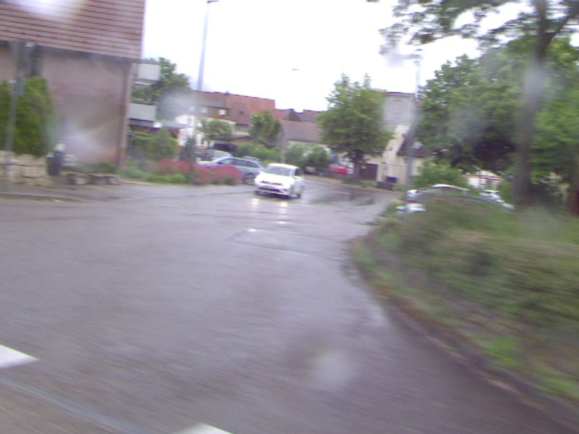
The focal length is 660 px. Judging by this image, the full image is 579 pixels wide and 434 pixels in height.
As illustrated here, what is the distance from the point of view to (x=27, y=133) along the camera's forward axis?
1860 cm

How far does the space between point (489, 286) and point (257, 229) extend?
10175 mm

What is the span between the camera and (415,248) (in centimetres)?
823

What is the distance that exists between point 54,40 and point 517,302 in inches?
1085

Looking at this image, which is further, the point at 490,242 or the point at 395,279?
the point at 395,279

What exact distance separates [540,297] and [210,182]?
2891 centimetres

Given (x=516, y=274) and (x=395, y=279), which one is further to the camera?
(x=395, y=279)

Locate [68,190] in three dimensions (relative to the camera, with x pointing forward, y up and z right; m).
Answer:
(19.73, 0.76, -6.44)

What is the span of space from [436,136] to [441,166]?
1019cm

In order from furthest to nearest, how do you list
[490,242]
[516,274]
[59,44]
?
[59,44] > [490,242] > [516,274]

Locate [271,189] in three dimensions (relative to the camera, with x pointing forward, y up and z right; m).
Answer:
(30.93, 1.26, -0.79)

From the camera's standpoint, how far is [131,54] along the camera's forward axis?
29.4 metres

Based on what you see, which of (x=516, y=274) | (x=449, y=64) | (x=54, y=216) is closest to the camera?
(x=516, y=274)

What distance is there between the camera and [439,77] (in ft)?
192

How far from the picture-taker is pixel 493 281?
5880 mm

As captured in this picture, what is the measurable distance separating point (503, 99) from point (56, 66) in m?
25.0

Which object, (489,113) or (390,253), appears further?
(489,113)

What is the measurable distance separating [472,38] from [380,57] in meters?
2.23

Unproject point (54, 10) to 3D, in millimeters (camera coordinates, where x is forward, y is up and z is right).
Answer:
(29785, 8981, -10581)

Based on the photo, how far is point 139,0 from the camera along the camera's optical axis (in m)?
31.3

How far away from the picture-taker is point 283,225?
58.0 feet

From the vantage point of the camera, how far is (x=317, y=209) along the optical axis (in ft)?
89.7

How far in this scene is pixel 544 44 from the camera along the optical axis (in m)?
11.0
